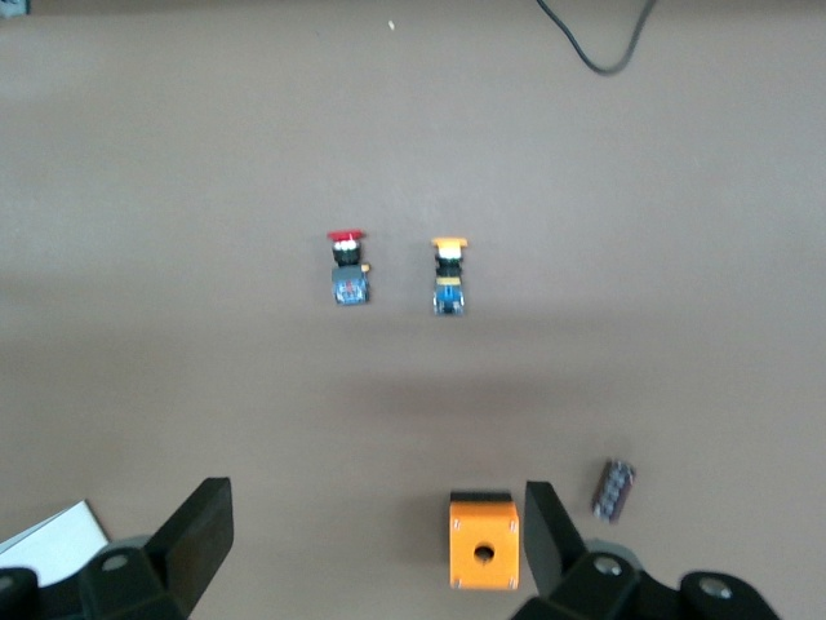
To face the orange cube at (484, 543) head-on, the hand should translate 8.6 cm to the right and 22.5 cm down.
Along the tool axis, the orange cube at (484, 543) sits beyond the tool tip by 33.8 cm.
